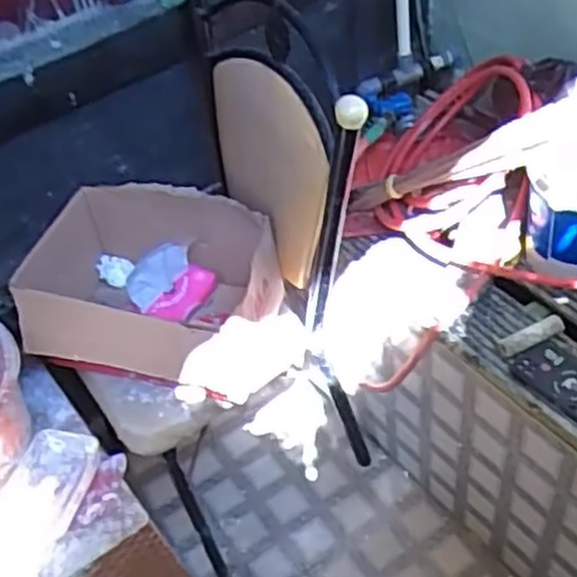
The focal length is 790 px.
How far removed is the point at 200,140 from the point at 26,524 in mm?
661

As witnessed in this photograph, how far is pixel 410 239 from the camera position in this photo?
4.353 feet

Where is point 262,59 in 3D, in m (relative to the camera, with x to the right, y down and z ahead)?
(-0.034, -0.317, 1.138)

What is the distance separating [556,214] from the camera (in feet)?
3.729

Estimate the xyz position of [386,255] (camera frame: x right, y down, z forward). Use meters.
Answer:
(0.166, -0.054, 1.335)

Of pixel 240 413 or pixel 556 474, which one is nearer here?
pixel 556 474

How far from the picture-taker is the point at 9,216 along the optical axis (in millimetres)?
1241

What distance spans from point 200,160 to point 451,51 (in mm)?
546

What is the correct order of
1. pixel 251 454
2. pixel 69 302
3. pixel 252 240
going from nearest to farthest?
1. pixel 69 302
2. pixel 252 240
3. pixel 251 454

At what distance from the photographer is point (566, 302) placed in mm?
1233

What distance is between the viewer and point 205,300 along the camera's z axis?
4.281 feet

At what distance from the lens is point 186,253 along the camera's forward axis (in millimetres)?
1313

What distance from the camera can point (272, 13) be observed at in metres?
1.056

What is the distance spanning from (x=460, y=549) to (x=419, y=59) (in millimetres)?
952

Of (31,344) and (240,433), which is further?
(240,433)

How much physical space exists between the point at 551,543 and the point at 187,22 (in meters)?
1.004

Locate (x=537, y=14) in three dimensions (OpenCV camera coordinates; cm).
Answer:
(41.6, -45.3, 133.7)

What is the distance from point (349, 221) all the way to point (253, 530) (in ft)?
2.192

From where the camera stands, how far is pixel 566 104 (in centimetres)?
113.4

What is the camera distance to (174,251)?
1247mm

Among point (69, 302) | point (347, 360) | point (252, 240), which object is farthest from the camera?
point (347, 360)

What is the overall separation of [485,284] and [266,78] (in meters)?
0.457

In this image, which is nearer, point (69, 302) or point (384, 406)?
point (69, 302)
